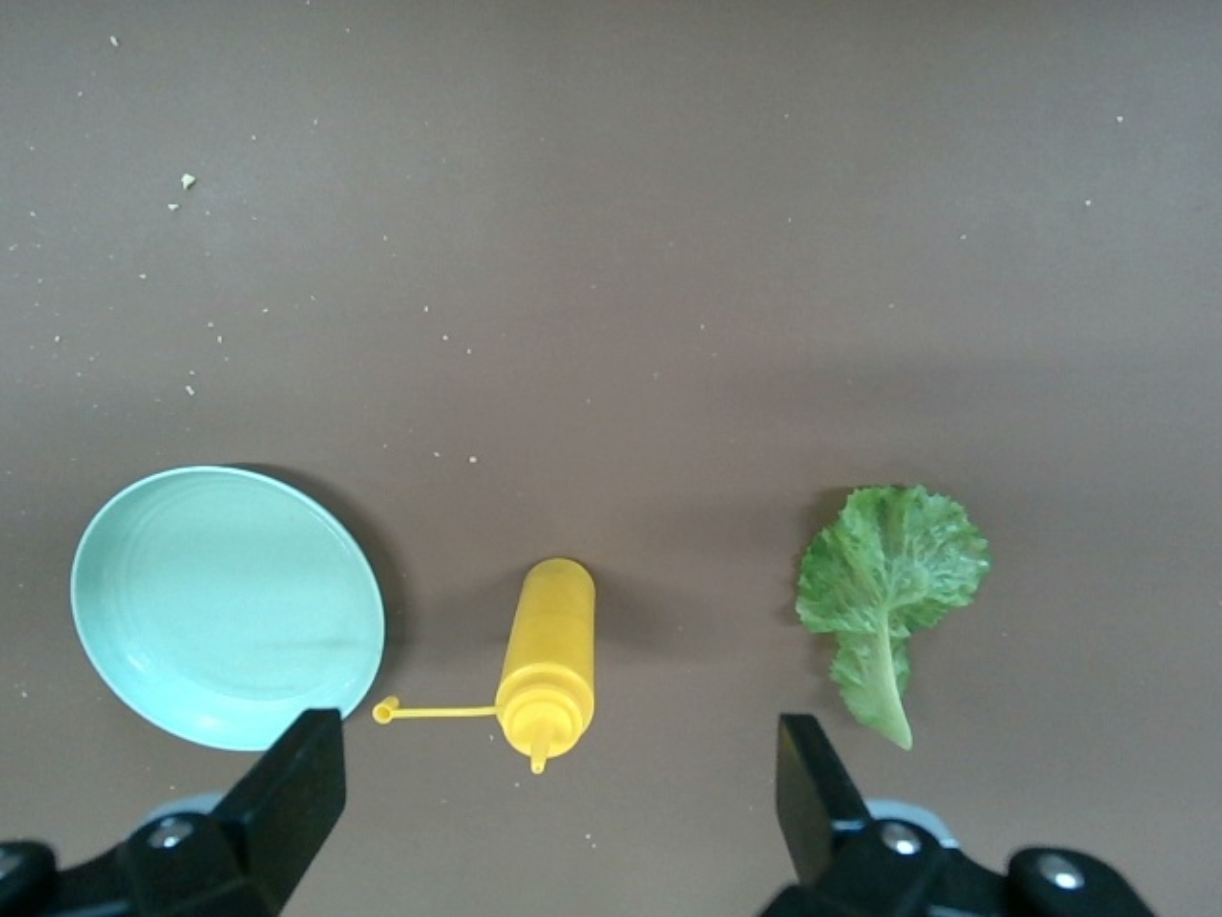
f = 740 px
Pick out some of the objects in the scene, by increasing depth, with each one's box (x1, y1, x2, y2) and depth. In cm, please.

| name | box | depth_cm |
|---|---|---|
| yellow squeeze bottle | [372, 558, 596, 774] | 34.0 |
| green lettuce leaf | [796, 485, 991, 749] | 46.1 |
| light blue plate | [71, 466, 384, 751] | 48.5 |

